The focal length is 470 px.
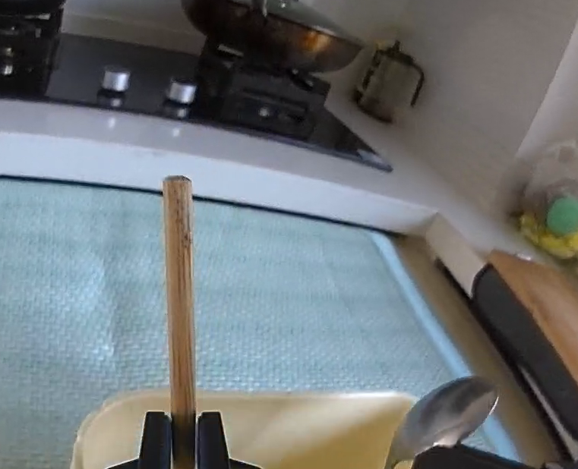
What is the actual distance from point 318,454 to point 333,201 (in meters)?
0.429

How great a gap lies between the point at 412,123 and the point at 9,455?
3.383 ft

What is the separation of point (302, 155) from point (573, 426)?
0.473 meters

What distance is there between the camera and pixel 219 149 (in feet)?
1.753

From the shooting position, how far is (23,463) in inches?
8.27

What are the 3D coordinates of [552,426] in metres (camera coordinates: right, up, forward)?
(0.323, -0.202, 0.456)

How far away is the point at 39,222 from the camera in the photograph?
385 mm

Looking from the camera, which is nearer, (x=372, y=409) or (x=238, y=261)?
(x=372, y=409)

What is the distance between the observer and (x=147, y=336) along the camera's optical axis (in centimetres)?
33.5

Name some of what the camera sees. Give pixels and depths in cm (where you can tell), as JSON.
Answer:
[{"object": "spoon", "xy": [450, 413], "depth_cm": 14.5}, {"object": "wooden chopstick", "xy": [180, 299]}, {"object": "cream bin", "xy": [305, 413], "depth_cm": 18.0}]

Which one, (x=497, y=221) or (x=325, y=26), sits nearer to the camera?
(x=325, y=26)

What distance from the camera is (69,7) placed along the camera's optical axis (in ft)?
2.706

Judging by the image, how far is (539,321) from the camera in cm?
50.3

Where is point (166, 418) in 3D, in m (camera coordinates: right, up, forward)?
(-0.029, -0.045, 0.105)

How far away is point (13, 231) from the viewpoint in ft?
1.188

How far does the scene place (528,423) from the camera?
0.457m

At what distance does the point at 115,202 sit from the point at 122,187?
0.027 metres

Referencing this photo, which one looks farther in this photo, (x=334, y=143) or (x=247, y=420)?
(x=334, y=143)
